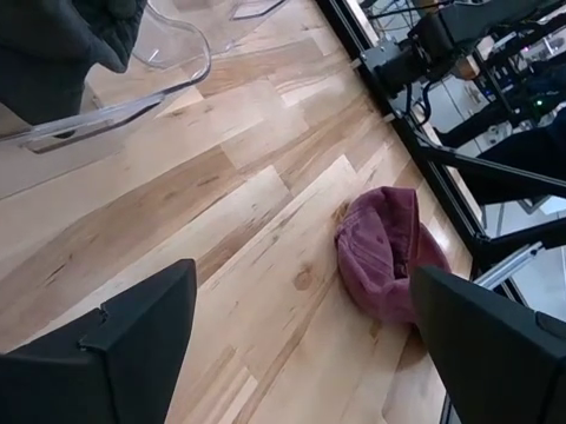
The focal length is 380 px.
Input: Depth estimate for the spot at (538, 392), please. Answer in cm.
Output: Roughly 6.3 cm from the viewpoint.
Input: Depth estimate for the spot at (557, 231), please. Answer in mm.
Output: Roughly 612 mm.
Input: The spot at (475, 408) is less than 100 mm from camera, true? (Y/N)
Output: Y
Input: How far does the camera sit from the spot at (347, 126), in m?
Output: The spot at (347, 126) sits about 0.558 m away.
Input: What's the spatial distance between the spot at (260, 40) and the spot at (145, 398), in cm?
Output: Approximately 47.4 cm.
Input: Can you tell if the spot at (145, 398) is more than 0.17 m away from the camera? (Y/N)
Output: N
